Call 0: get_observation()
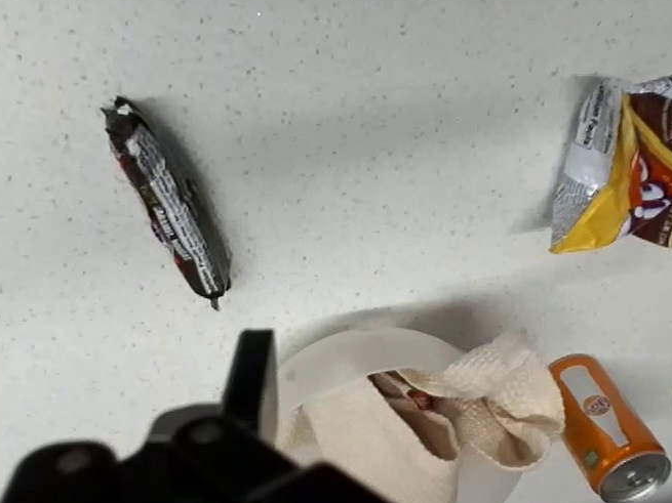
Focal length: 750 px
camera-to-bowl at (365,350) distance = 448 millimetres.
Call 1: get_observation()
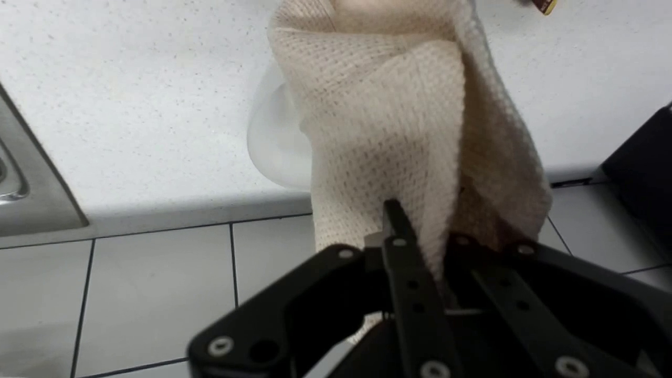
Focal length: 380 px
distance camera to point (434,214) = 138 millimetres.
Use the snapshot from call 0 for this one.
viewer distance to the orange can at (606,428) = 519 millimetres.
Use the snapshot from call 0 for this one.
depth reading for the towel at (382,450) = 461 millimetres.
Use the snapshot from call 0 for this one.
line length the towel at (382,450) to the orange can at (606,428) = 170 millimetres.
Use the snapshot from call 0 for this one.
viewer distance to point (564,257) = 526 millimetres.
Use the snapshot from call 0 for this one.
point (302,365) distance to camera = 457 millimetres.
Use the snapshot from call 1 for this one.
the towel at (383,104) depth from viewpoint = 143 millimetres.
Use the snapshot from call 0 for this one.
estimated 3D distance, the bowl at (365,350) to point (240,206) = 115 millimetres.
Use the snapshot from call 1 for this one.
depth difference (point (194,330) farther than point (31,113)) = 139 millimetres.
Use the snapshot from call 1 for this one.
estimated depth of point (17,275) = 538 millimetres.
